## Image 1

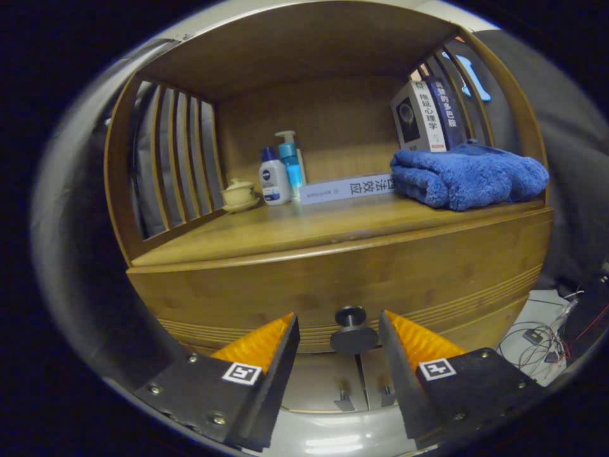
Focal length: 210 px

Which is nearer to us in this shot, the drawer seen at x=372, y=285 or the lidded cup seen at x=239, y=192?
The drawer
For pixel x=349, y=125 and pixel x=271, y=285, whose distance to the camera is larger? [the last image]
Pixel x=349, y=125
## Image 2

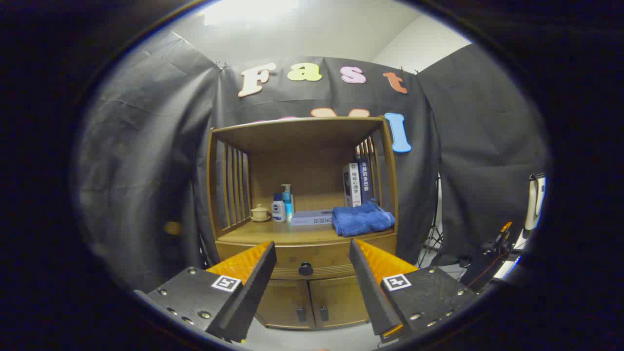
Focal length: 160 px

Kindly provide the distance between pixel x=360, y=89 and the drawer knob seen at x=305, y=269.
113.0 centimetres
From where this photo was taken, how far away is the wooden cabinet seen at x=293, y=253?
34.3 centimetres
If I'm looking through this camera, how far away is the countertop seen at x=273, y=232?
44.2 centimetres
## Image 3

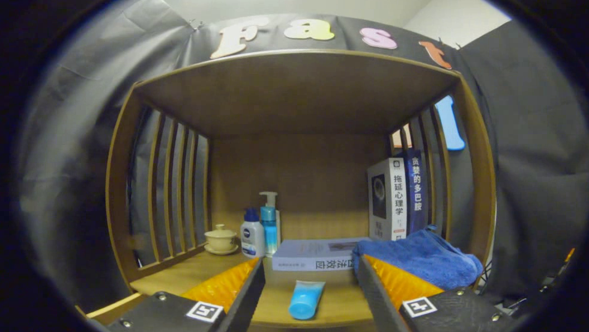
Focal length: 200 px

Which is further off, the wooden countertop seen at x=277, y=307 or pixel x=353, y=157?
Pixel x=353, y=157
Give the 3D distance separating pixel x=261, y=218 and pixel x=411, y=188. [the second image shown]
86.3 centimetres
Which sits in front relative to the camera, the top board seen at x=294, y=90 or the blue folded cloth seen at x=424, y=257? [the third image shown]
The blue folded cloth
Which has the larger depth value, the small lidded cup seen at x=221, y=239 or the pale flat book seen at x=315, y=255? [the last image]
The small lidded cup
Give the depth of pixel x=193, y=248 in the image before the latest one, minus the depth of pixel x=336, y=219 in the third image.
13.6 centimetres
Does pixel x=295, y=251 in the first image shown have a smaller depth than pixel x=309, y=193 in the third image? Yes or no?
Yes
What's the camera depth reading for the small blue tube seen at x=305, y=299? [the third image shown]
19.6 centimetres
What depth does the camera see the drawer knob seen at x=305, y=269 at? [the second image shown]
32.9 centimetres
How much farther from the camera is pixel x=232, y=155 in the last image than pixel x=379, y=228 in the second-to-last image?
24.7 centimetres
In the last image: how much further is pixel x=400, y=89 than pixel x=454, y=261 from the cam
12.9 centimetres
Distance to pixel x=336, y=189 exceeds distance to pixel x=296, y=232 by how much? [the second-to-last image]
29.1 centimetres
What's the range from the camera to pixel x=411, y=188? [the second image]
86.9 centimetres
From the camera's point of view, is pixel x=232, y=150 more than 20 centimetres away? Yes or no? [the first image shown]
Yes
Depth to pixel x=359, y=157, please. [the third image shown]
55.3 centimetres
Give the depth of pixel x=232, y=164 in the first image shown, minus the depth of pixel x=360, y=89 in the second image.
-35.8 centimetres
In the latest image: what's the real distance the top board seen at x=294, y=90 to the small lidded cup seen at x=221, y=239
44.5 centimetres
